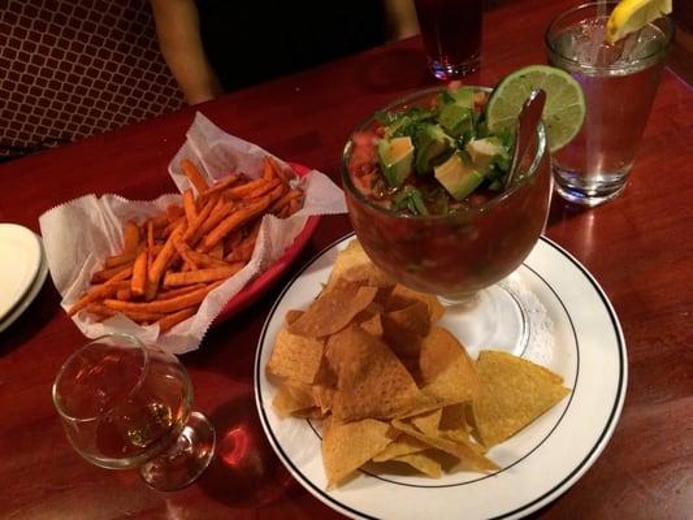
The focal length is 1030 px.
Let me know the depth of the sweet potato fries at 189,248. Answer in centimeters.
80.4 centimeters.
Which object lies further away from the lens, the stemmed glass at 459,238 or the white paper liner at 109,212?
The white paper liner.
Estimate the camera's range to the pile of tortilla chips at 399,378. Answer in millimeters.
646 millimeters.
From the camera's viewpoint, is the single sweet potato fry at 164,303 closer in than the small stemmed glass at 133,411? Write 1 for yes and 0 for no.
0
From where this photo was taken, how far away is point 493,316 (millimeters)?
717 millimeters.
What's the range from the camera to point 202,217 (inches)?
32.3 inches.
